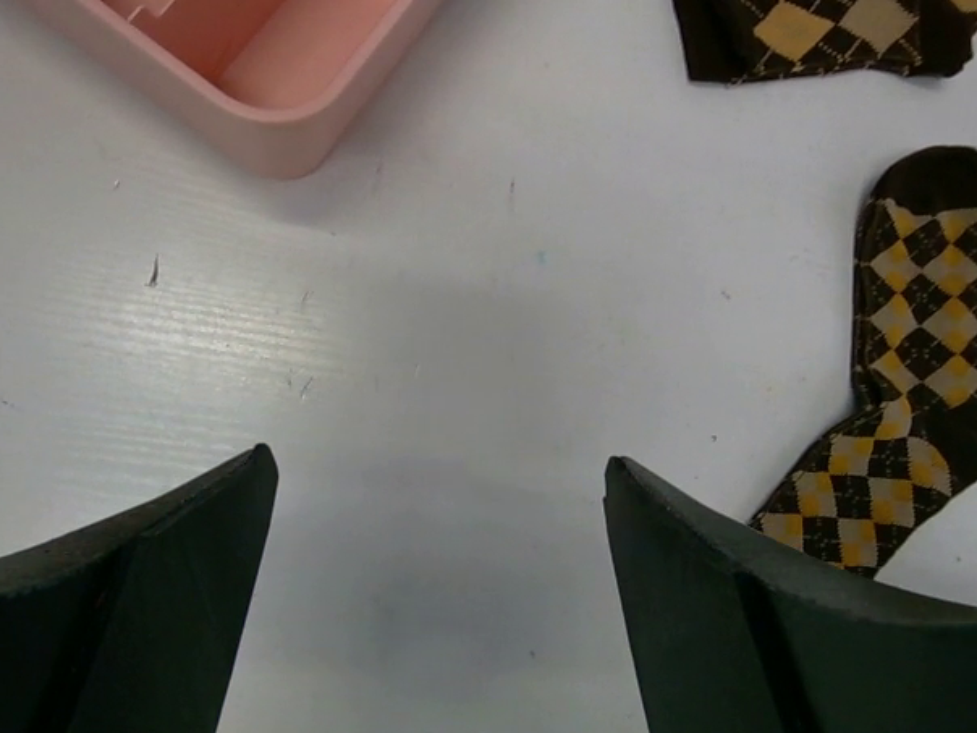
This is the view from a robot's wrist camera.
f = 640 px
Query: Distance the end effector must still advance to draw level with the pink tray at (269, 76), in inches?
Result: Around 8.0 inches forward.
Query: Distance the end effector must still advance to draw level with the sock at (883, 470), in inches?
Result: Around 4.2 inches forward.
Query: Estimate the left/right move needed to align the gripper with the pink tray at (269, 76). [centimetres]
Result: I'd say 8.3 centimetres left.
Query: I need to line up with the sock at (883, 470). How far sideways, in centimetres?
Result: Best guess: 23.3 centimetres right.
